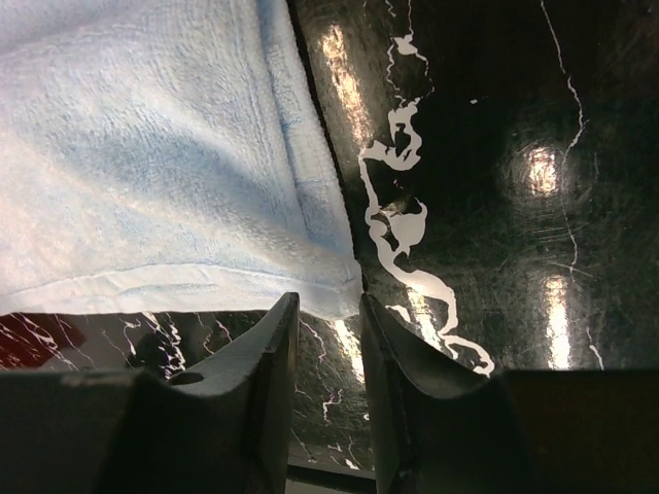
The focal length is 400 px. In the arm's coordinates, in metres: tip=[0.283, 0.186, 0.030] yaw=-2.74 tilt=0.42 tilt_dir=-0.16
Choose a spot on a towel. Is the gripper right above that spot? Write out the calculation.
Towel: at (168, 175)
Where the gripper would land: (343, 277)
Error right in the picture: about -0.066 m
Error up in the picture: about 0.038 m
Picture right, in the arm's axes = (cos(yaw), sin(yaw)) = (cos(-2.74), sin(-2.74)) = (-0.920, -0.391)
Picture up, in the arm's axes = (-sin(yaw), cos(yaw)) = (0.391, -0.920)
Move = error right * picture right + error up * picture up = -0.066 * (-0.920, -0.391) + 0.038 * (0.391, -0.920) = (0.076, -0.009) m
New position = tip + move = (0.283, 0.186) + (0.076, -0.009) = (0.359, 0.177) m
Length of the move = sqrt(0.076^2 + (-0.009)^2) = 0.077 m
Lined up (within 0.02 m)? 0.077 >= 0.02, so no
